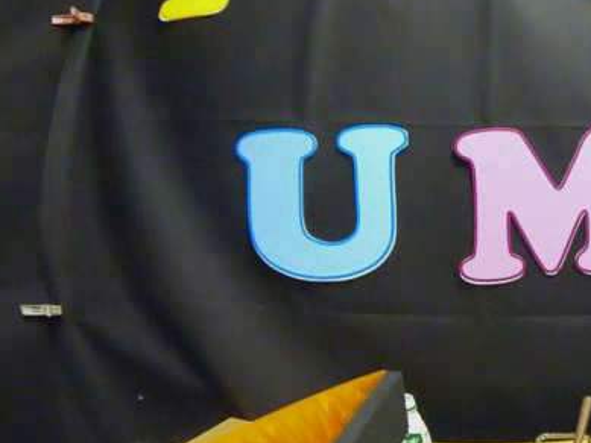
* **farther from camera (the spot at pixel (214,93) vs the spot at pixel (467,261)):** The spot at pixel (214,93)
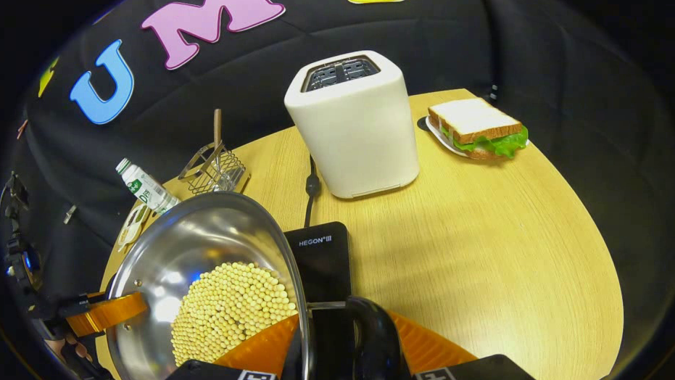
* **farther from camera (the black induction cooktop at (321,254) vs the sandwich at (477,127)):** The sandwich
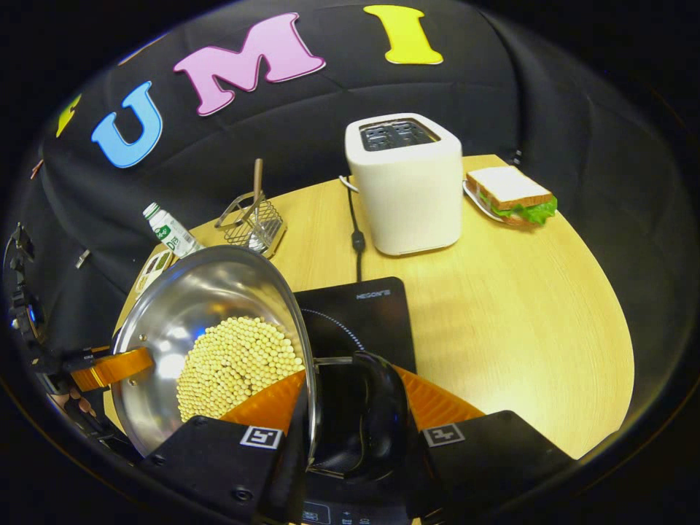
* **farther from camera (the spot at pixel (406,216) vs the black induction cooktop at (365,313)):** The spot at pixel (406,216)
